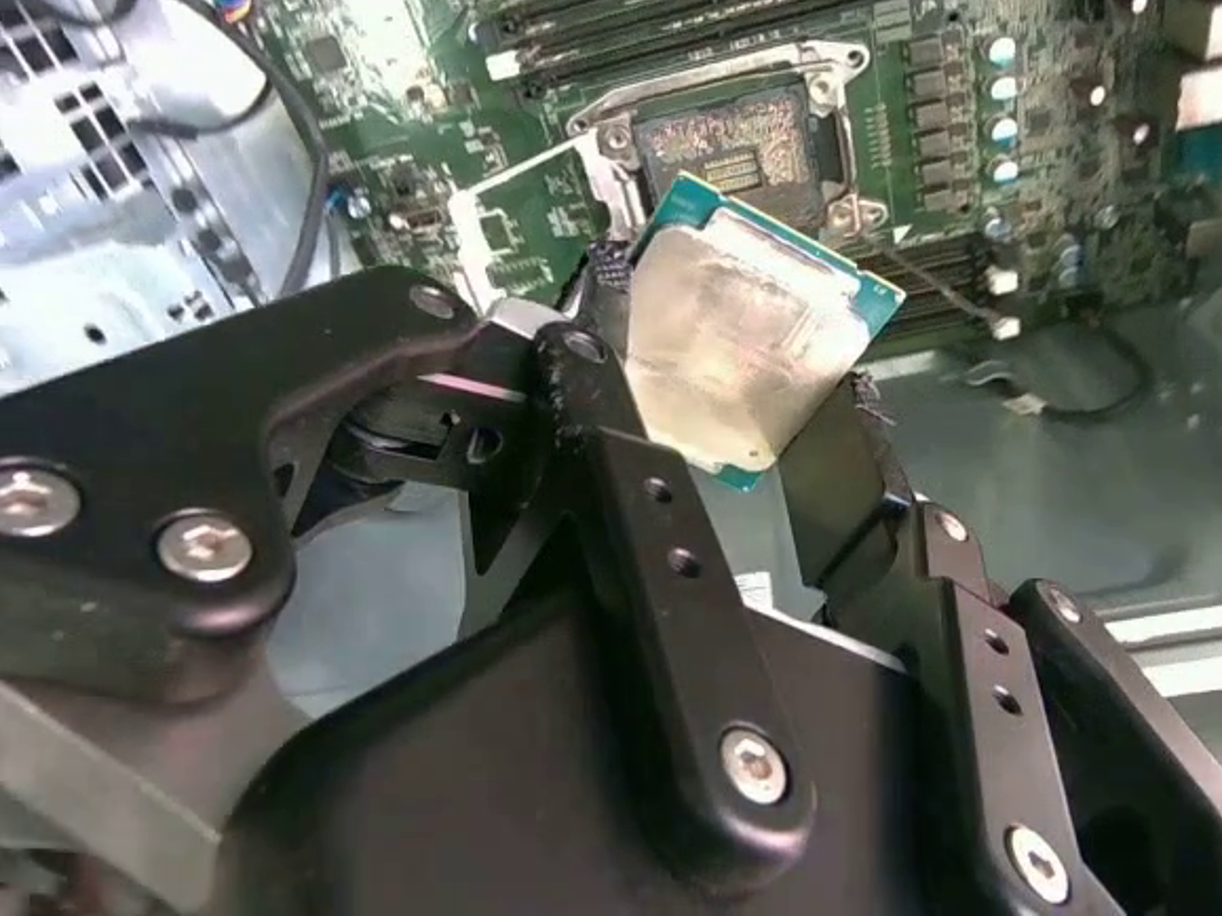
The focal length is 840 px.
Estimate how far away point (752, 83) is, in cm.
27.6
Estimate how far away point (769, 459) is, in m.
0.161
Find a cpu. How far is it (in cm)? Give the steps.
Location: (739, 334)
Opposite edges: (629, 281), (827, 393)
Apparent span = √((827 - 629)² + (393 - 281)²) = 227 px
True span ≈ 4.2 cm
Distance = focal length · true span / apparent span = 840 · 4.2 / 227 = 15.5 cm
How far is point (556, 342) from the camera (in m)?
0.112
